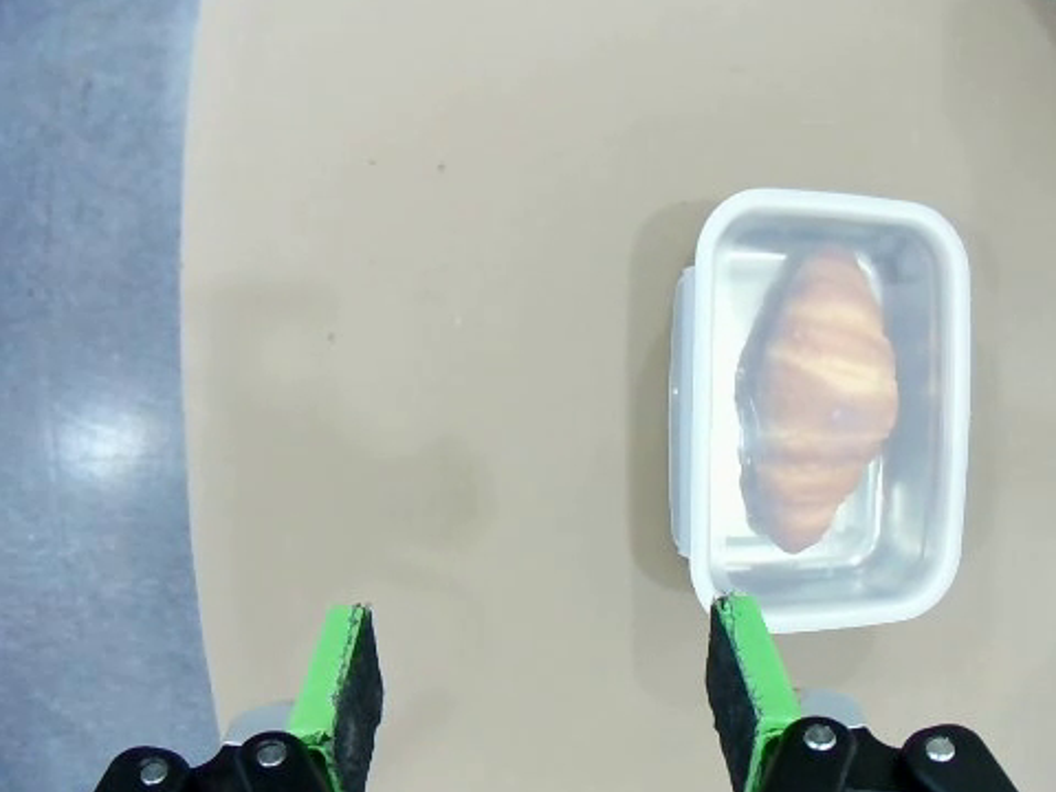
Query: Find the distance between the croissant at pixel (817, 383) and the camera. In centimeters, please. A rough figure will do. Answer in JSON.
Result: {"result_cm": 38}
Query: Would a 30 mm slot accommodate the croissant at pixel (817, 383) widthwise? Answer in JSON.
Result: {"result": false}
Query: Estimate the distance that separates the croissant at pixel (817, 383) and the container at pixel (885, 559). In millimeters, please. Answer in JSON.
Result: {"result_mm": 102}
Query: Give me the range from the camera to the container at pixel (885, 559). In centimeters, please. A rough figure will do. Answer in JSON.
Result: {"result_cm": 40}
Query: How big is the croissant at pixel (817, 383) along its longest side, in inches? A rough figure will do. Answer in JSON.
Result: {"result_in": 5}
